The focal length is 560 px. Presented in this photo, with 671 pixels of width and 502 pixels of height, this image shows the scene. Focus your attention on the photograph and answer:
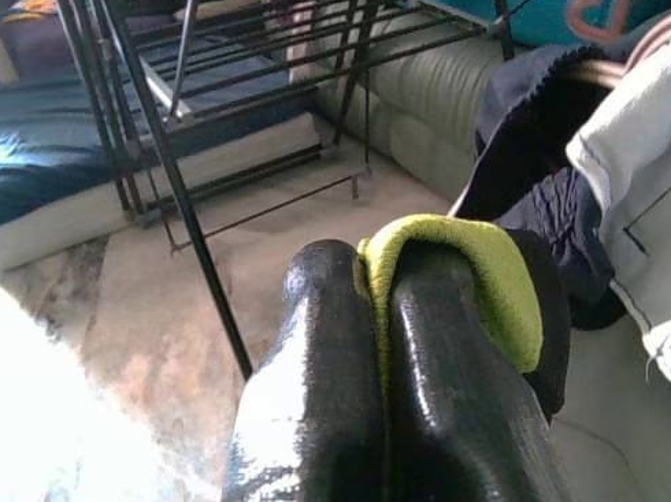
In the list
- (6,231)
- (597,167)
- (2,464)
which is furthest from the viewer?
(6,231)

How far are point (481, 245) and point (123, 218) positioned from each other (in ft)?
4.008

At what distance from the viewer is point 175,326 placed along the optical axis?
1.024 meters

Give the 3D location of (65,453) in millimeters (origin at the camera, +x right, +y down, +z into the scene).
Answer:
(-411, 308, 843)

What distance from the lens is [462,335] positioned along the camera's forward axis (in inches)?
2.57

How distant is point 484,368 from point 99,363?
101.6cm

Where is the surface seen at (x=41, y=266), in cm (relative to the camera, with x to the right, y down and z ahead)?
(-61.4, 3.1, 115.5)

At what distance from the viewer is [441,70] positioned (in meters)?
1.010

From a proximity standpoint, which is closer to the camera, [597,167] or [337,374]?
[337,374]

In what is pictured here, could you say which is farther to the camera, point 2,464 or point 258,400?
point 2,464

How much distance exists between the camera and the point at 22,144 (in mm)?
1138

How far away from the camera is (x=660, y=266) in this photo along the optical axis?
17.3 centimetres

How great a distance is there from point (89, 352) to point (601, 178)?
987mm

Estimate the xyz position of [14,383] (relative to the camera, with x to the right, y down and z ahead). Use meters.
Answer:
(-0.548, 0.227, 0.944)

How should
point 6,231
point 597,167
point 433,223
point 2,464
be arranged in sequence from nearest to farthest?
point 433,223
point 597,167
point 2,464
point 6,231

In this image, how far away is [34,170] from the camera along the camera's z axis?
1066 mm

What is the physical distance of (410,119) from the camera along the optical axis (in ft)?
3.742

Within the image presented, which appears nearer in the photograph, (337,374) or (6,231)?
(337,374)

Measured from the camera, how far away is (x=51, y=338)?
1011 millimetres

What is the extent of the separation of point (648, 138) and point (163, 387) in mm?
891

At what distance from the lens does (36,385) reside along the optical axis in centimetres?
93.9
